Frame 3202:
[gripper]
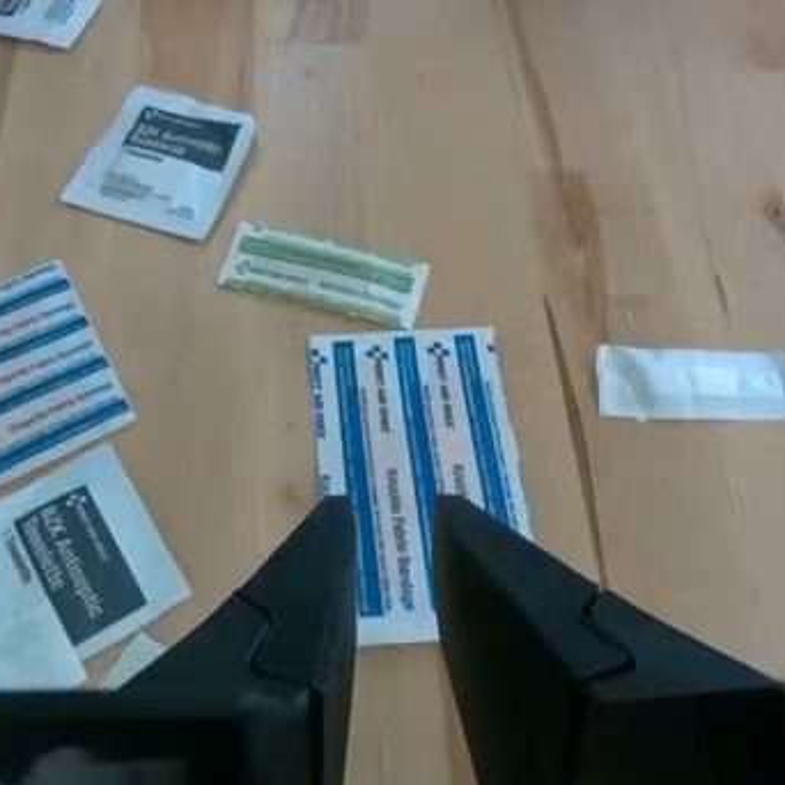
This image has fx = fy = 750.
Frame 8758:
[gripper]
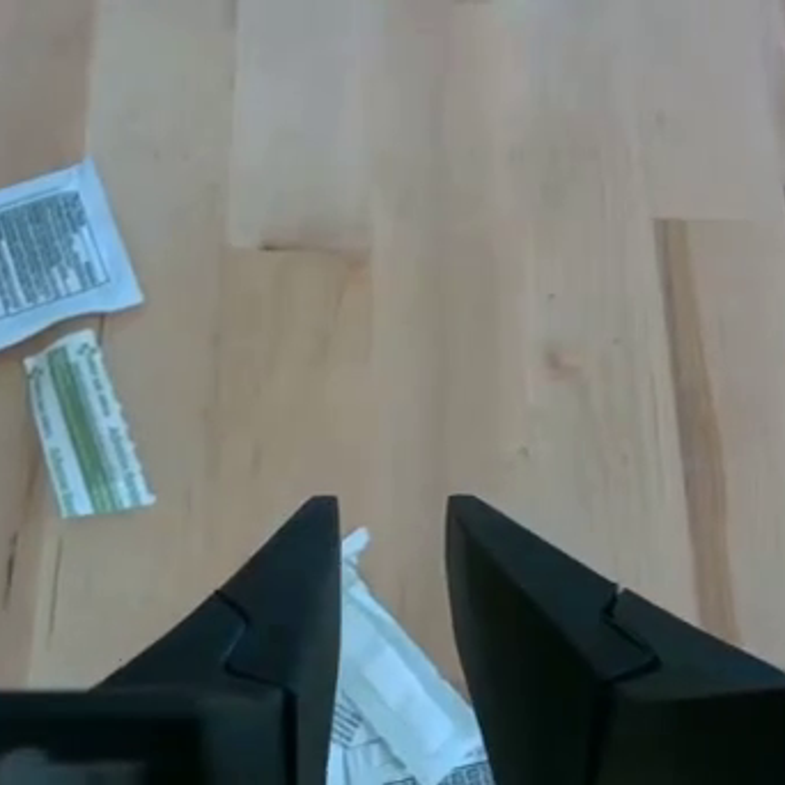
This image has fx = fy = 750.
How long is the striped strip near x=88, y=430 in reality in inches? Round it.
2 inches
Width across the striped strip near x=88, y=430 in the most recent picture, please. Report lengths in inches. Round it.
1 inch
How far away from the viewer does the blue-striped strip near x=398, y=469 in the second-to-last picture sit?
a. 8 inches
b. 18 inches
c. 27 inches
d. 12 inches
a
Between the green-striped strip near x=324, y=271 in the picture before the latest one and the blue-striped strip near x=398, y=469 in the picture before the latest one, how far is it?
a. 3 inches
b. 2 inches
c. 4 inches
a
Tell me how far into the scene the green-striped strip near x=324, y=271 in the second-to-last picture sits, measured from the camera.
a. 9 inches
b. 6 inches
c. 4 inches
a
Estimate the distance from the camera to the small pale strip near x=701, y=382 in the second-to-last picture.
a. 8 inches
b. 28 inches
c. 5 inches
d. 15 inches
a
